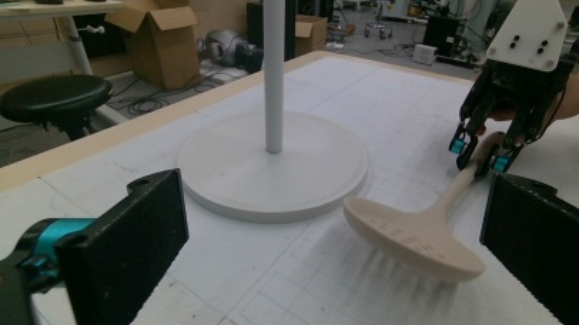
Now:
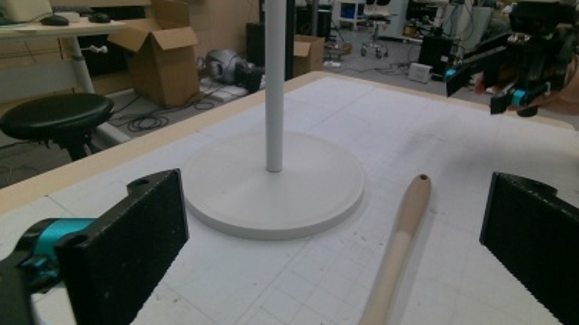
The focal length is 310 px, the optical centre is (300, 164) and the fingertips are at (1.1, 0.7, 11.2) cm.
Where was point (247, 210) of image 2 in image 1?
[246, 192]
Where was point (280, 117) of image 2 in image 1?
[280, 95]
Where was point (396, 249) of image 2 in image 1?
[400, 234]
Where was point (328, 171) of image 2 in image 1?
[330, 152]
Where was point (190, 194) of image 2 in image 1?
[187, 176]
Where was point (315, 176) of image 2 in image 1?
[317, 157]
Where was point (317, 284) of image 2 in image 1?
[318, 268]
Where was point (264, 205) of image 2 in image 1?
[263, 187]
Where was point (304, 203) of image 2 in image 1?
[305, 185]
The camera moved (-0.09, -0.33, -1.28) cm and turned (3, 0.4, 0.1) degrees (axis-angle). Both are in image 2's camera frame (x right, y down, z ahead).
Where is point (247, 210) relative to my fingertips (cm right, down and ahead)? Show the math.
Match in image 1: (246, 192)
Lens distortion: small
Corrected for the turn = (246, 192) rotated by (-3, -0.4, -0.1) degrees = (243, 209)
Shift in x = 243 − 247 = -4 px, too small to triangulate
Estimated depth ≈ 29.1 cm
Right of the camera = (x − centre x) × depth ÷ focal length = (247 − 300) × 29.1 ÷ 310 = -5.0 cm
Down from the camera = (y − centre y) × depth ÷ focal length = (210 − 164) × 29.1 ÷ 310 = 4.3 cm
Offset = (right, down, depth) − fingertips = (-5.0, 4.3, 29.1) − (1.1, 0.7, 11.2) = (-6.1, 3.6, 17.9) cm
Between the fingers? no
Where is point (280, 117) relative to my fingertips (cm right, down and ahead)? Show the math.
Match in image 1: (280, 95)
Lens distortion: small
Corrected for the turn = (280, 95) rotated by (-3, -0.4, -0.1) degrees = (278, 112)
Shift in y = 112 − 117 = -5 px, too small to triangulate
Estimated depth ≈ 32.5 cm
Right of the camera = (x − centre x) × depth ÷ focal length = (280 − 300) × 32.5 ÷ 310 = -2.1 cm
Down from the camera = (y − centre y) × depth ÷ focal length = (117 − 164) × 32.5 ÷ 310 = -4.9 cm
Offset = (right, down, depth) − fingertips = (-2.1, -4.9, 32.5) − (1.1, 0.7, 11.2) = (-3.2, -5.6, 21.3) cm
Between the fingers? no
